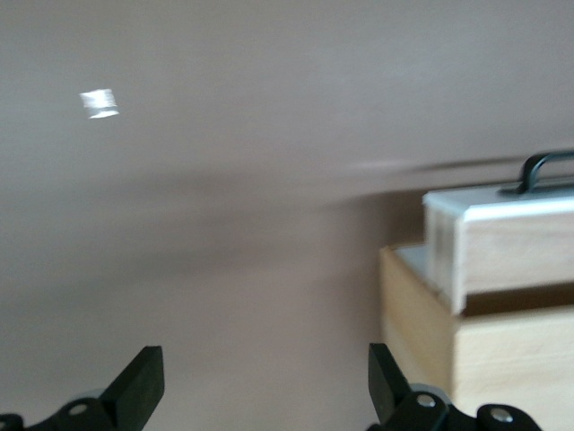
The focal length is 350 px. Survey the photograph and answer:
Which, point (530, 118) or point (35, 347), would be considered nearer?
point (530, 118)

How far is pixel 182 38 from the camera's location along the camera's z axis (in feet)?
1.27

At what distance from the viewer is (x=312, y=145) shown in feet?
1.42

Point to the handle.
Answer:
[547, 165]

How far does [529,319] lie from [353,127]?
0.27m

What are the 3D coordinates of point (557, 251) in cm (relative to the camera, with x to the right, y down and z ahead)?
(24.6, 3.0, 31.6)

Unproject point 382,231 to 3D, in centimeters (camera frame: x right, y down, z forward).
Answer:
(12.6, 1.6, 47.1)

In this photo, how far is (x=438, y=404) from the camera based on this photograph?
0.10m

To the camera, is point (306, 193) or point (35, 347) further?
point (35, 347)

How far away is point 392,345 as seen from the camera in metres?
0.47

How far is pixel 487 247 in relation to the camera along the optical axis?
0.31 meters

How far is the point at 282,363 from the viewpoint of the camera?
0.52 meters

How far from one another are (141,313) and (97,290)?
2.59 inches

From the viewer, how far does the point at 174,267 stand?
46.6 cm

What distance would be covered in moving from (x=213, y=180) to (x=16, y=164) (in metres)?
0.24

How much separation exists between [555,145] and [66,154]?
2.028 feet

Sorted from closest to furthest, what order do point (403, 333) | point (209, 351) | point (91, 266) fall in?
point (403, 333), point (91, 266), point (209, 351)

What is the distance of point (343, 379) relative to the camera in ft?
1.75
